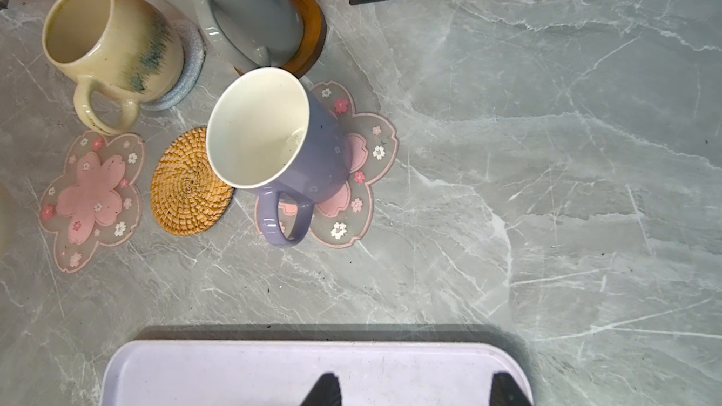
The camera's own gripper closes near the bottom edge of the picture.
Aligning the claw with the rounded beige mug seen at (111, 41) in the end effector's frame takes 27.7 cm left and 5.0 cm up.
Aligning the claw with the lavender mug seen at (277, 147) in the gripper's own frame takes 13.0 cm left and 3.2 cm down.
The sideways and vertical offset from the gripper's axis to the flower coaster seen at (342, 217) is 6.8 cm left and 8.1 cm down.
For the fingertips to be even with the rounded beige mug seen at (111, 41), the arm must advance 28.2 cm.
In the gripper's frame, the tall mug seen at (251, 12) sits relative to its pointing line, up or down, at 7.3 cm up.
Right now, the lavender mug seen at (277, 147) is 28.4 cm from the gripper tips.
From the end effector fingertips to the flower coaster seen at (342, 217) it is 24.2 cm.
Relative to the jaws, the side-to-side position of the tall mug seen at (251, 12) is 14.3 cm left.
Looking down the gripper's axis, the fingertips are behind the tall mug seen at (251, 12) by 27.7 cm.
